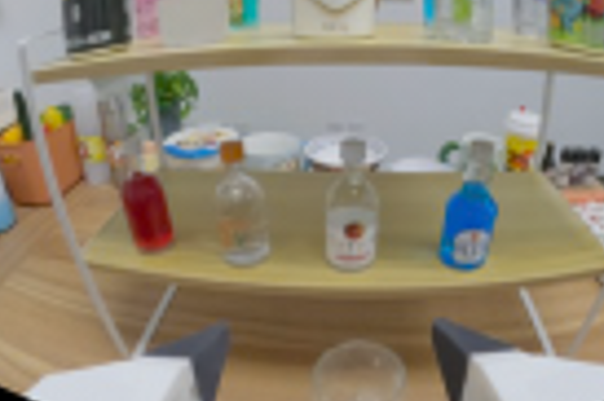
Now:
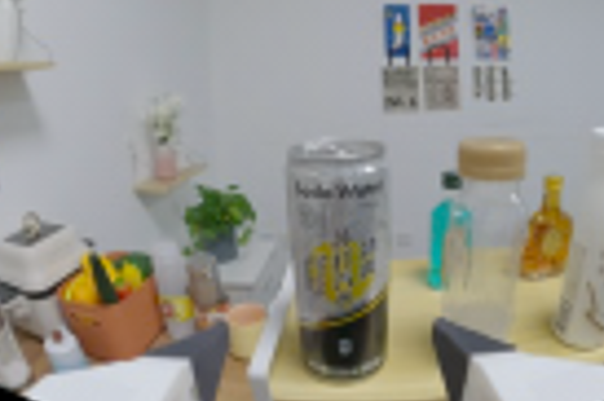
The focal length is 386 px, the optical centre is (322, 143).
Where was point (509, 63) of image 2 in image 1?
out of view
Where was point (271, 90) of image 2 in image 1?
out of view
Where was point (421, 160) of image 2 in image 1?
hidden
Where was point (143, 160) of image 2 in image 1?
hidden
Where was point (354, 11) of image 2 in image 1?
out of view
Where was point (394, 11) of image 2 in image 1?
out of view
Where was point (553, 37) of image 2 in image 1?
out of view
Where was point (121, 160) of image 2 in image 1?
hidden
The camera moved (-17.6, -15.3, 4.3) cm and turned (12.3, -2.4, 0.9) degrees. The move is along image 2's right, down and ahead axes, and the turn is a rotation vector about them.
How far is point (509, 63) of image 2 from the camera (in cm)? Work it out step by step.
In image 1: out of view, so can't triangulate
Depth: about 187.1 cm
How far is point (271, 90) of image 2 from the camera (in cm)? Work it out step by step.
In image 1: out of view, so can't triangulate
Depth: about 202.6 cm
